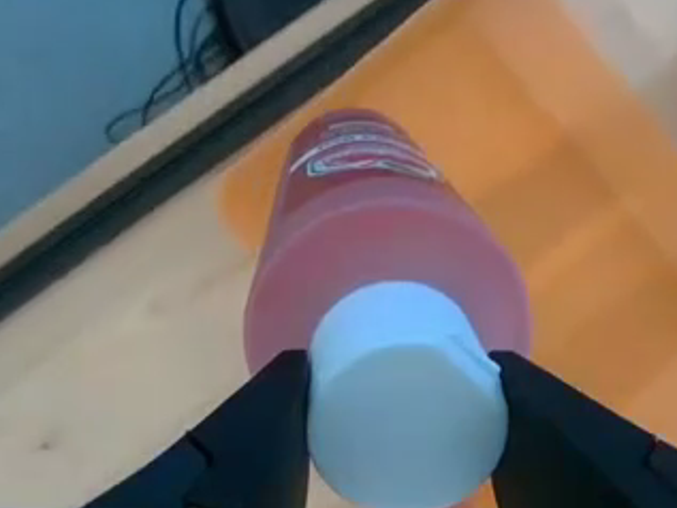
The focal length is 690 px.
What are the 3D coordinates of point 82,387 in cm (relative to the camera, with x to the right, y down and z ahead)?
(-13.8, 7.2, 36.8)

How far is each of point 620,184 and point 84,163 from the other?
97.7 centimetres

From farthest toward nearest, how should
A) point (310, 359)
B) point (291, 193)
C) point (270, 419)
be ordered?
point (291, 193) > point (310, 359) > point (270, 419)

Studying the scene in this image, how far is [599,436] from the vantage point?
0.247 feet

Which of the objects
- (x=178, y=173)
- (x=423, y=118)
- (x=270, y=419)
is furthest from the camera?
(x=423, y=118)

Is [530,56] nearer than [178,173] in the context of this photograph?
No

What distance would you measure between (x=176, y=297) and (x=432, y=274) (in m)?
0.28

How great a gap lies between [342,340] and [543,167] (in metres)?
0.32

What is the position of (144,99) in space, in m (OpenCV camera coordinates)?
(-0.332, -0.264, 1.178)

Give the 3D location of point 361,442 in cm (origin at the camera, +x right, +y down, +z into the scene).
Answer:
(0.3, 2.5, 9.1)

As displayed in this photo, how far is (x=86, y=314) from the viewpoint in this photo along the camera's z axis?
36.7cm

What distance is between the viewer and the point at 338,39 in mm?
366

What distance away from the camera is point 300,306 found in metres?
0.12

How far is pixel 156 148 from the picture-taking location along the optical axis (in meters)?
0.36

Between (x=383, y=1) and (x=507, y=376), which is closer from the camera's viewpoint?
(x=507, y=376)

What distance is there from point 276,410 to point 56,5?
1.26 m

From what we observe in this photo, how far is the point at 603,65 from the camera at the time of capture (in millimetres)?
394

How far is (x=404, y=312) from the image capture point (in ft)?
0.32

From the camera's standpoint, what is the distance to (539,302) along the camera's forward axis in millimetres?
393

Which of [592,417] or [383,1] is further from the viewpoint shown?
[383,1]

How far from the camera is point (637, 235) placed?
398 millimetres

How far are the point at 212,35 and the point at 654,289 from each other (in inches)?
35.51

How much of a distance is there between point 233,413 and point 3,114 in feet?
4.06
